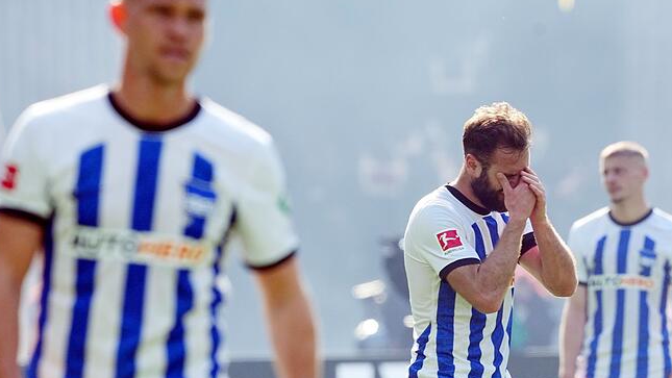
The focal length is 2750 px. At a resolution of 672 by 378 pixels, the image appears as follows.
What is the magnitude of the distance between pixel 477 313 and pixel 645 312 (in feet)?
16.8

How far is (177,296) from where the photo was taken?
656 centimetres

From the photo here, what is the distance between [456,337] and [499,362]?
0.77 ft

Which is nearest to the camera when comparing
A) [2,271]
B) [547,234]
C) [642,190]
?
[2,271]

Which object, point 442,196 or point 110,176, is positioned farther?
point 442,196

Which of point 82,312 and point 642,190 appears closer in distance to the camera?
point 82,312

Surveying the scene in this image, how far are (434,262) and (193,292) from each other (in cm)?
362

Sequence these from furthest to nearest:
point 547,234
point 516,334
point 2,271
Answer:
1. point 516,334
2. point 547,234
3. point 2,271

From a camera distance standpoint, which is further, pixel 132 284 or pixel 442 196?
pixel 442 196

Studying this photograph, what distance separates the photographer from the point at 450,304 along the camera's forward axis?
10.2 m

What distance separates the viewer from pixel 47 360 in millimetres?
6572

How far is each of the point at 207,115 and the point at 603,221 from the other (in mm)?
8844

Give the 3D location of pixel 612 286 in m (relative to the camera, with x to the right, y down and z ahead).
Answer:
(1.52, 0.54, 15.14)

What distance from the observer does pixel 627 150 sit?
15.2 metres

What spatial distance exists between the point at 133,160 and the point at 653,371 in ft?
29.9

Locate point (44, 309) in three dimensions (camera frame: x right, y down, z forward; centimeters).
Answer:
(-70, 29, 659)

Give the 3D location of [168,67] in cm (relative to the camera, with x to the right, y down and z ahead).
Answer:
(-39, -28, 639)

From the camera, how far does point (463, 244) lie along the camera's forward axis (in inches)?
398

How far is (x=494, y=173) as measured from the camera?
10246 mm

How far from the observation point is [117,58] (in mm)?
43739

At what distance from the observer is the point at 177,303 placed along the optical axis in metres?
6.55

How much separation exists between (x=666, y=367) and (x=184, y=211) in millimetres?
9096

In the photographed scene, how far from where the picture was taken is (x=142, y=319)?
6492mm
